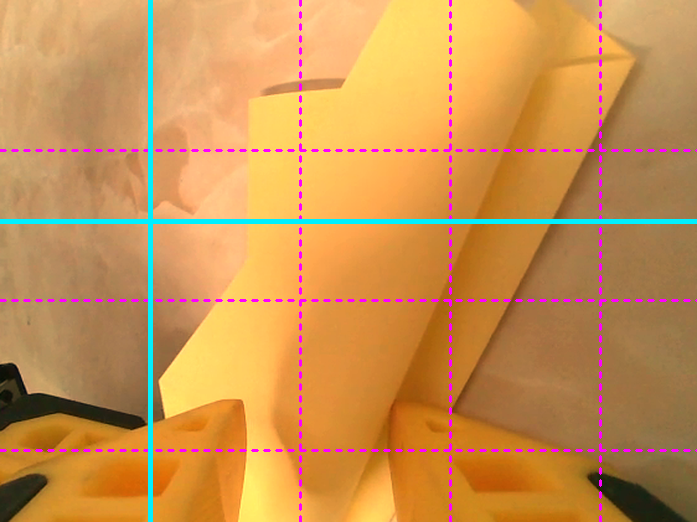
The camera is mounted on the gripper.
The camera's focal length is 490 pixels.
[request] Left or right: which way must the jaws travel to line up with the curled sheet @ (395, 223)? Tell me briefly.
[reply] Right!
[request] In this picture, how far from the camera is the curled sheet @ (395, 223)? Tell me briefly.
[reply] 8.2 cm, roughly.
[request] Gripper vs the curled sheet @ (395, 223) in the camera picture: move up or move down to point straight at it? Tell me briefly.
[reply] Go up.
